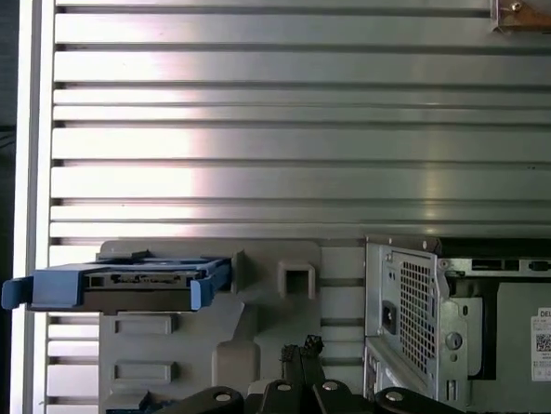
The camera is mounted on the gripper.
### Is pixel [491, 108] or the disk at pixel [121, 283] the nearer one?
disk at pixel [121, 283]

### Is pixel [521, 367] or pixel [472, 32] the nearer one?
pixel [521, 367]

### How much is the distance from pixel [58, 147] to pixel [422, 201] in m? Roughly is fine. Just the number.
0.37

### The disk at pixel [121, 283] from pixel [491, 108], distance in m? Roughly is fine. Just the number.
0.38

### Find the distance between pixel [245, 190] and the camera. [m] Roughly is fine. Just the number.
0.37

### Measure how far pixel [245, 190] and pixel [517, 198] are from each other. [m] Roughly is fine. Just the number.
0.28

